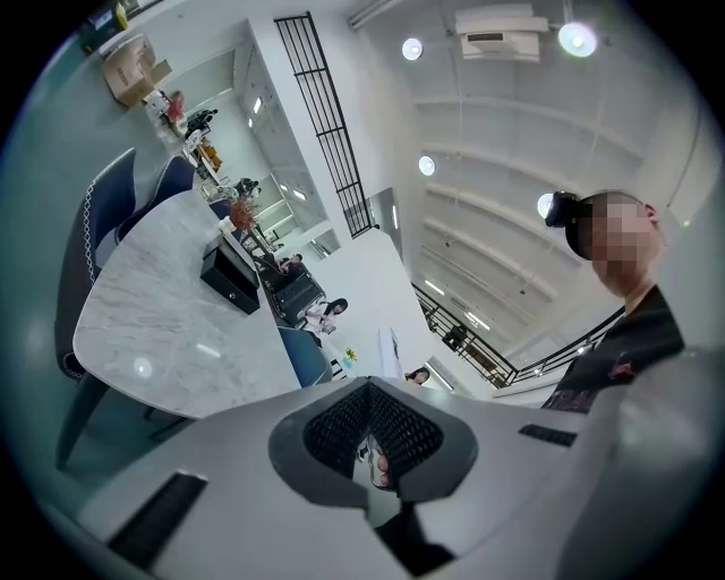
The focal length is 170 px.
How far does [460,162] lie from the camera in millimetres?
3464

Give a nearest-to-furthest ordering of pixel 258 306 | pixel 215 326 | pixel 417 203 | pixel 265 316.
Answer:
1. pixel 215 326
2. pixel 258 306
3. pixel 265 316
4. pixel 417 203

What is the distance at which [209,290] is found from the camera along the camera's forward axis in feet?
1.293

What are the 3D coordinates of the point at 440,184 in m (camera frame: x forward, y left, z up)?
(4.358, -2.176, 3.164)

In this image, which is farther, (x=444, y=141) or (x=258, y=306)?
(x=444, y=141)

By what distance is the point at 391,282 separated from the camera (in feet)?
11.738

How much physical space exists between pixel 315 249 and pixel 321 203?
185.3 cm

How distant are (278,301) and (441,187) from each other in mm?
5365

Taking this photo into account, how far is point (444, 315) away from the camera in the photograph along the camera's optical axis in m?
4.614

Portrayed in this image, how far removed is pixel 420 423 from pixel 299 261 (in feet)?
12.409

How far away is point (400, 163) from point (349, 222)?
224.0 centimetres

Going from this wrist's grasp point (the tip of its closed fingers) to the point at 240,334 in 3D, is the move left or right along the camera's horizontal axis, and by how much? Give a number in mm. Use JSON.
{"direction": "left", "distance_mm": 379}

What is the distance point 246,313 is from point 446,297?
23.503ft

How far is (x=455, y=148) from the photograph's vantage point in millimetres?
3284

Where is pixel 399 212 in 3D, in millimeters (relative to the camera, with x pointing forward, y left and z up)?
(5249, -1073, 2567)

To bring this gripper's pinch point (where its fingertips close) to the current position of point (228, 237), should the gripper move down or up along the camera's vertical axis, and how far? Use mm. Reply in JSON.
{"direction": "up", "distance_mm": 367}

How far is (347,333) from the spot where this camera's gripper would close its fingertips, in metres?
2.898

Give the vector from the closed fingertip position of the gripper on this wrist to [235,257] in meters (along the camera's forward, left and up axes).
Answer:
(0.468, 0.530, 0.186)

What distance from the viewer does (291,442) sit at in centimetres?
4.5

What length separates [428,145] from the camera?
3736mm

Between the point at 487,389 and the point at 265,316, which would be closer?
the point at 265,316

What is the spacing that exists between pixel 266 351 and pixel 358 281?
10.193ft

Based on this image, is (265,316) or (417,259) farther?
(417,259)

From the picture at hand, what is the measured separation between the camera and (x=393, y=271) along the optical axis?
3.762m

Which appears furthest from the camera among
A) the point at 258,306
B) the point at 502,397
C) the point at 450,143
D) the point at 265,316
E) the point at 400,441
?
the point at 450,143

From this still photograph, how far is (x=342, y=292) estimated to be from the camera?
343.2 cm

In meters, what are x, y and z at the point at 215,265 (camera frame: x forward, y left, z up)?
(0.494, 0.539, 0.091)
